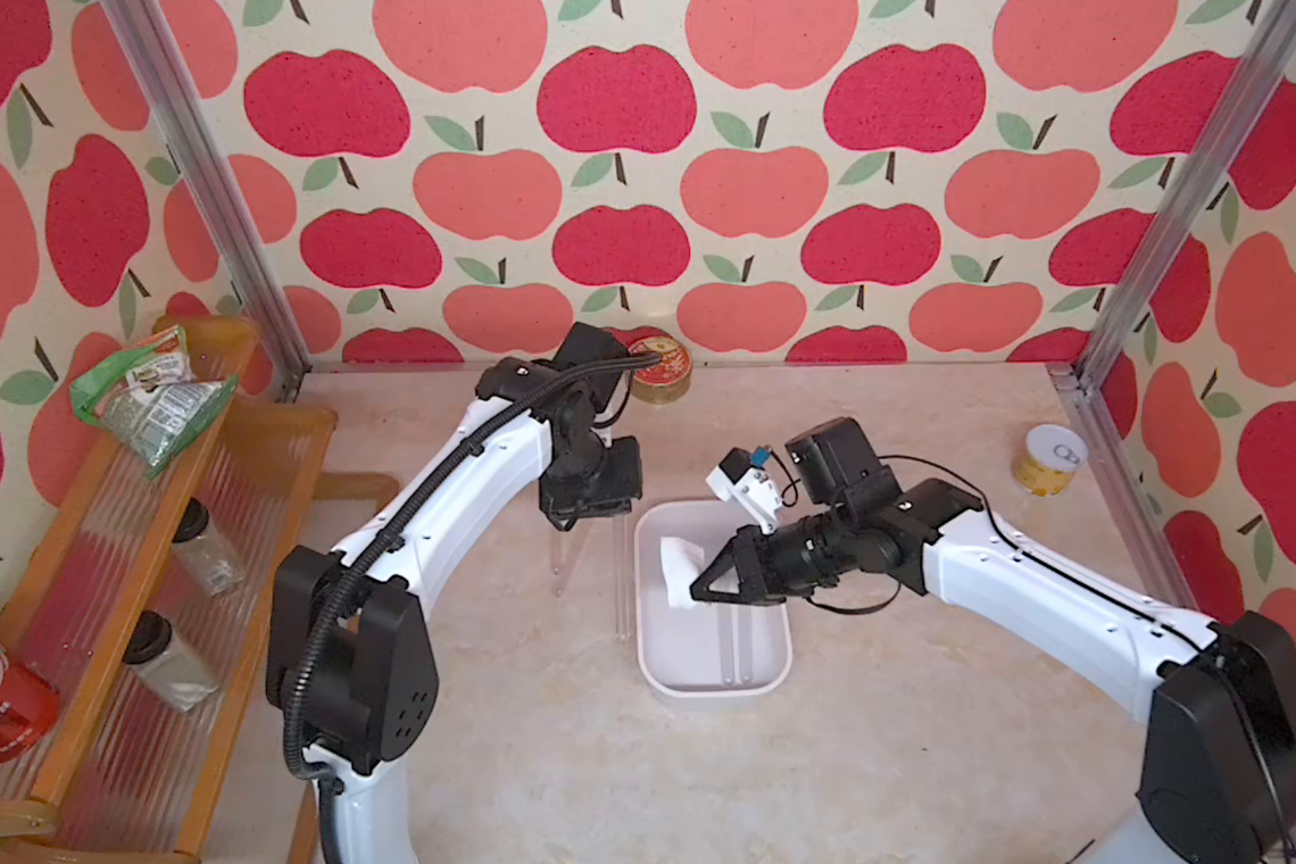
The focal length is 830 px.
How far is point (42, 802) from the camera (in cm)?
56.5
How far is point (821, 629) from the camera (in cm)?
97.1
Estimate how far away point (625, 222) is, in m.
1.092
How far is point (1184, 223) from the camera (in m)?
1.037
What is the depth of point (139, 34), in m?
0.863
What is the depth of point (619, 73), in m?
0.946
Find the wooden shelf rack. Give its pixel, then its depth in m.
(118, 615), 0.656 m
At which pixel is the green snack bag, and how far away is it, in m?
(148, 396), 0.743 m
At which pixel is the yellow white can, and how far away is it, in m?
(1051, 457), 1.057 m
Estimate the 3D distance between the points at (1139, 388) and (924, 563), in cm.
75.4
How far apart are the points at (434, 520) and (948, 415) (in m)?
0.851
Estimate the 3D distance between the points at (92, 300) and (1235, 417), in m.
1.236
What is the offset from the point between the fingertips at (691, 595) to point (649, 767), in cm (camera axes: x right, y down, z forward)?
-4.1, 19.2, 6.3
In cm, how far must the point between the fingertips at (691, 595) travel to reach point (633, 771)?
21.1
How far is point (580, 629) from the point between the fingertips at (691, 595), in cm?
21.2
